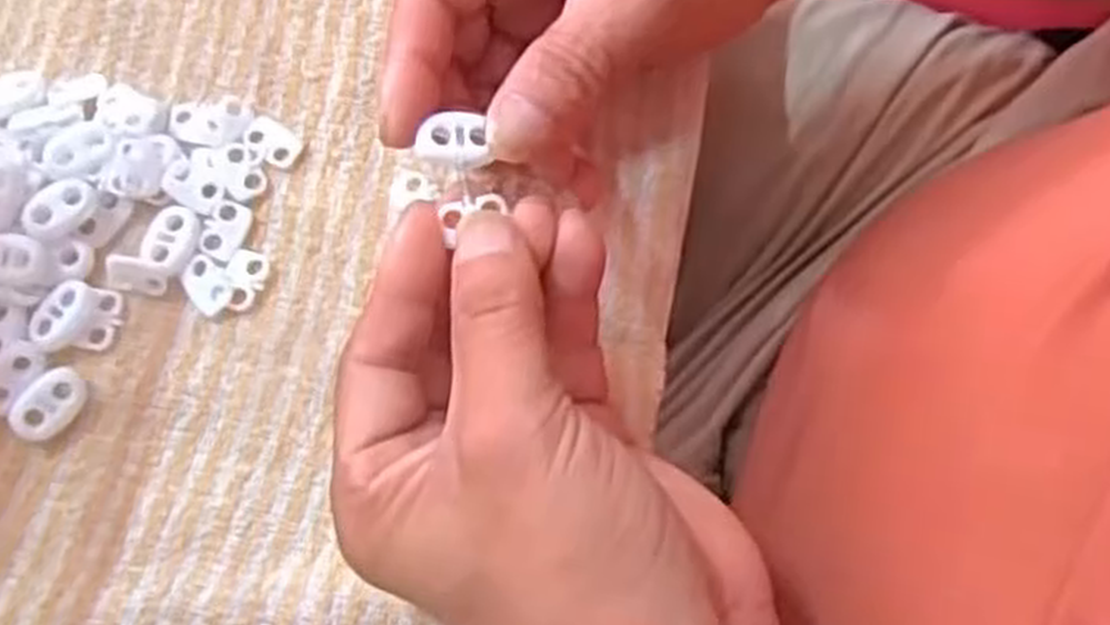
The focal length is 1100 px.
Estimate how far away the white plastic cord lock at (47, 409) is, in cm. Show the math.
Opposite edges: (17, 436), (79, 374)
Real span ≈ 2.5 cm
Span in the image = sqrt((79 - 17)^2 + (436 - 374)^2) = 88 px
Distance from the camera = focal length * real span / span in the image = 1100 * 2.5 / 88 = 31.2 cm
